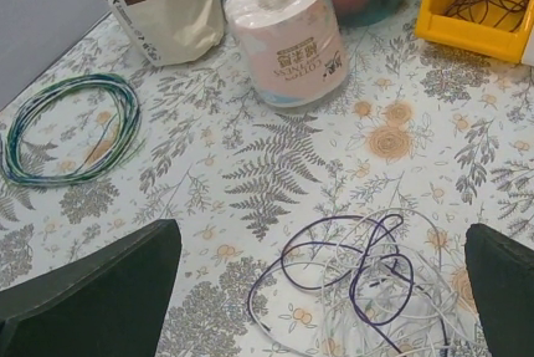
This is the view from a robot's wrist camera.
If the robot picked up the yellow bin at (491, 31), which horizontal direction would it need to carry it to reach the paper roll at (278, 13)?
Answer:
Left
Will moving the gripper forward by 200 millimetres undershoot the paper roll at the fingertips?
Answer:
Yes
